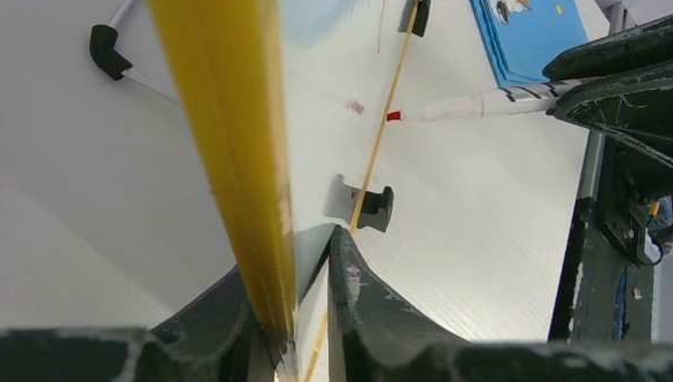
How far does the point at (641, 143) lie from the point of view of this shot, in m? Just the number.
0.187

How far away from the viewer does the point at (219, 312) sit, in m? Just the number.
0.084

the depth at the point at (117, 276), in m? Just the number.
0.200

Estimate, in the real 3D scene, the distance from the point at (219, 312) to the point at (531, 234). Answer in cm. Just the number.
36.1

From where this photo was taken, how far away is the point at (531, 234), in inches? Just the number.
15.8

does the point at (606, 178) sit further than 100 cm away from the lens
No

